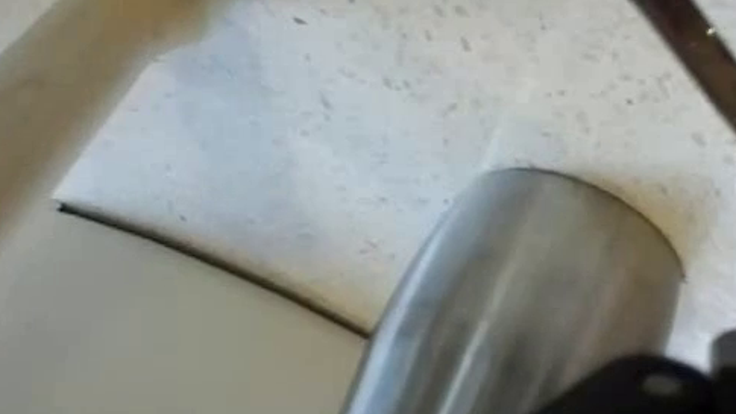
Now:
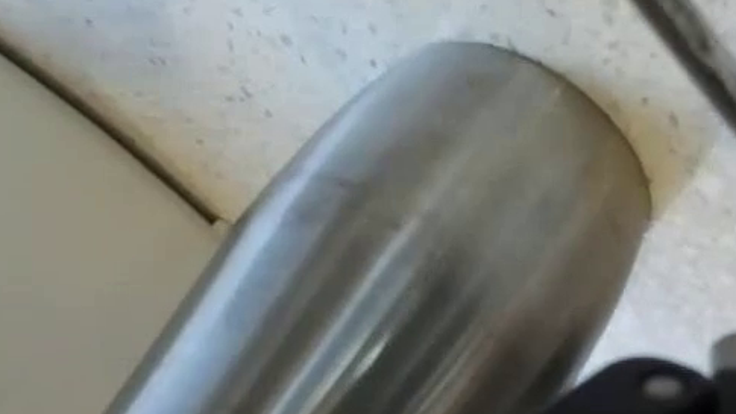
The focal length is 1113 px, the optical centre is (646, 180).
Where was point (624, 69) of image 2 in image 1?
[612, 161]
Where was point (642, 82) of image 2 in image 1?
[628, 167]
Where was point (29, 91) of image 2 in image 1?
[226, 283]
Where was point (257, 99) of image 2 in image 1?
[380, 247]
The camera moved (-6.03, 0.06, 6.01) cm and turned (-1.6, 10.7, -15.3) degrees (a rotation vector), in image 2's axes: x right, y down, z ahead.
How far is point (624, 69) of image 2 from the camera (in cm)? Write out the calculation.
Match in image 1: (612, 161)
Lens distortion: small
With the camera's turn undone = (612, 161) rotated by (1.6, -10.7, 15.3) degrees = (413, 93)
Shift in x = 413 - 624 = -211 px
Pixels from centre = 413 - 646 = -233 px
Depth = (focal length * move right - pixels from centre * move ahead) / shift = (1113 * (-6.03) - (-233) * 6.01) / (-211) = (-6711.39 - (-1400.33)) / (-211) = -5311.06 / (-211) = 25.2 cm
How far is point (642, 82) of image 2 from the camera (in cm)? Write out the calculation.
Match in image 1: (628, 167)
Lens distortion: small
With the camera's turn undone = (628, 167) rotated by (1.6, -10.7, 15.3) degrees = (428, 103)
Shift in x = 428 - 642 = -214 px
Pixels from centre = 428 - 646 = -218 px
Depth = (focal length * move right - pixels from centre * move ahead) / shift = (1113 * (-6.03) - (-218) * 6.01) / (-214) = (-6711.39 - (-1310.18)) / (-214) = -5401.21 / (-214) = 25.2 cm
